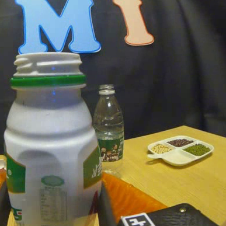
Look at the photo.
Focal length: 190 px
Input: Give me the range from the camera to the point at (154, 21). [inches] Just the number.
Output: 32
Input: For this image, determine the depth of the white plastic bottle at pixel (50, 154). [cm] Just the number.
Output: 8
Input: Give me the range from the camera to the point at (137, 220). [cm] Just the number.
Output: 7
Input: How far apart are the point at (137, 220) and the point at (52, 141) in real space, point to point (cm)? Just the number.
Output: 6
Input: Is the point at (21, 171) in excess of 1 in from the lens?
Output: Yes.
